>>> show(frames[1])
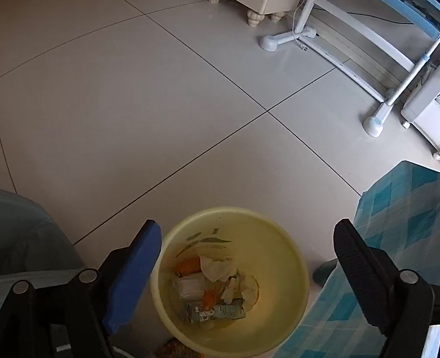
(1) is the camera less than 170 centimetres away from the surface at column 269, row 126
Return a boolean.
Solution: True
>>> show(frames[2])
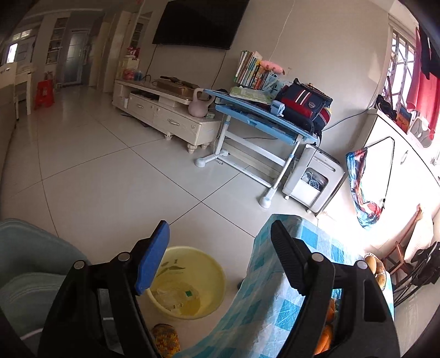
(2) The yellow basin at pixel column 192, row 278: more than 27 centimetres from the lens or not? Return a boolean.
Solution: True
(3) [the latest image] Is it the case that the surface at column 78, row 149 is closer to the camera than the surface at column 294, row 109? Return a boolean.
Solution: False
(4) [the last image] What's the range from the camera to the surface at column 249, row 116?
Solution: 101.0 centimetres or so.
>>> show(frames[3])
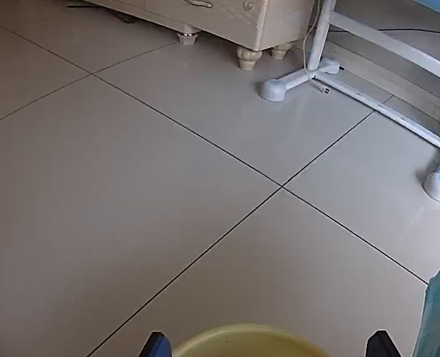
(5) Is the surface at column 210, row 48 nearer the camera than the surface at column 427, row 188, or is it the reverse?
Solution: The surface at column 427, row 188 sits closer.
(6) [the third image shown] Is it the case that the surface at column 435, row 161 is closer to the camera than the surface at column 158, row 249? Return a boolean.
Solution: False
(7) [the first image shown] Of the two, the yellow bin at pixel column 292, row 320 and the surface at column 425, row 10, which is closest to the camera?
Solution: The yellow bin at pixel column 292, row 320 is closest.
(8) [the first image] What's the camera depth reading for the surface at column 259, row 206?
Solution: Depth: 67.0 centimetres.
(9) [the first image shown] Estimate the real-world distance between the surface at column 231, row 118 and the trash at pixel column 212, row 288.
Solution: roughly 51.3 centimetres
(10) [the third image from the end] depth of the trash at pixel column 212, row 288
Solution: Depth: 49.3 centimetres.
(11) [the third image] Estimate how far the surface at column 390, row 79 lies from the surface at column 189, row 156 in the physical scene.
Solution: I get 88.6 centimetres.
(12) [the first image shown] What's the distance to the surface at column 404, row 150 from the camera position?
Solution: The depth is 91.3 centimetres.
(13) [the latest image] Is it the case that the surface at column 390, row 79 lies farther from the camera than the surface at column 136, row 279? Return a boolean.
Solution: True
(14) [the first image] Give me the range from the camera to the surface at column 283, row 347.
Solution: Estimated at 36.5 centimetres.
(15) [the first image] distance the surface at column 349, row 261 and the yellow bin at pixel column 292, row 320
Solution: roughly 28.6 centimetres
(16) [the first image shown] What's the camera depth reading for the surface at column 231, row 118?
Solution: 80.0 centimetres.
